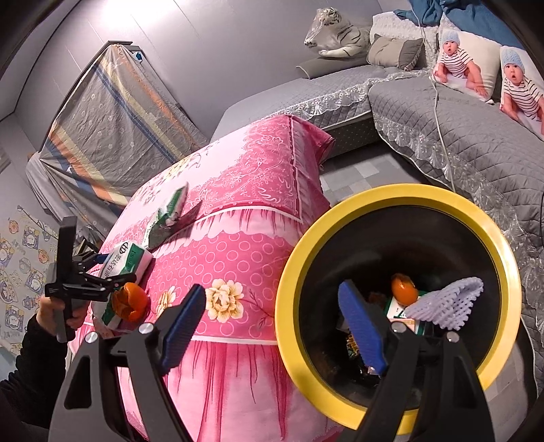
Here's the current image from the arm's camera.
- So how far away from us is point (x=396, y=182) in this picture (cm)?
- 90.7 centimetres.
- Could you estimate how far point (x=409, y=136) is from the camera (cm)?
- 63.8 centimetres.
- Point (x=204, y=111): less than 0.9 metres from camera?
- Nope.
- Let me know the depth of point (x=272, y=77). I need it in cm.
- 152.8 centimetres.
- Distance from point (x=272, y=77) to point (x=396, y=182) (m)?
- 1.455 metres.
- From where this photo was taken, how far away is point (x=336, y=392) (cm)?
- 13.8 centimetres.
